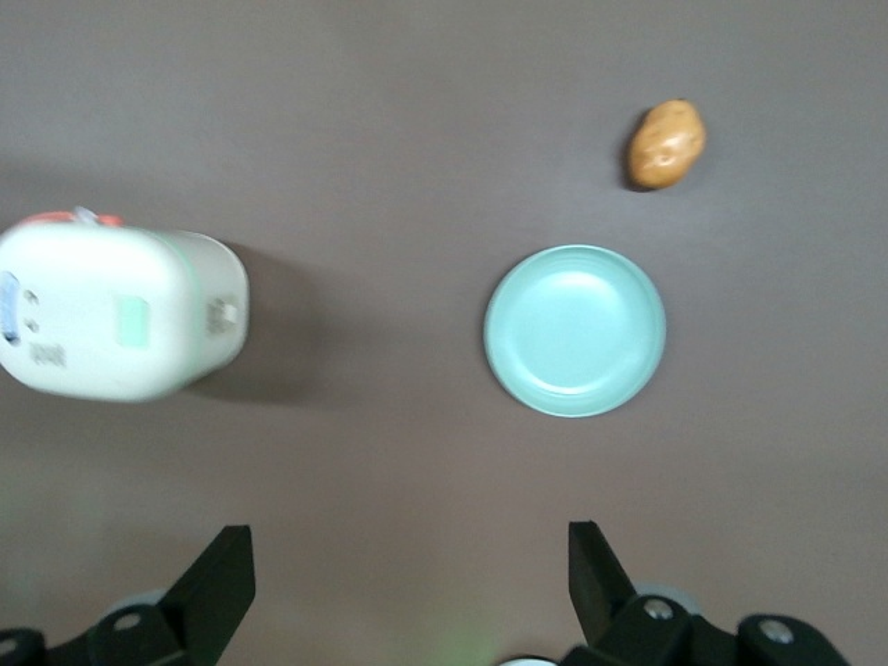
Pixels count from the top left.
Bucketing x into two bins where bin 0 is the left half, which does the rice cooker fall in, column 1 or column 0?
column 0
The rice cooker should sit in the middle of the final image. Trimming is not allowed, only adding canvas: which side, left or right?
left
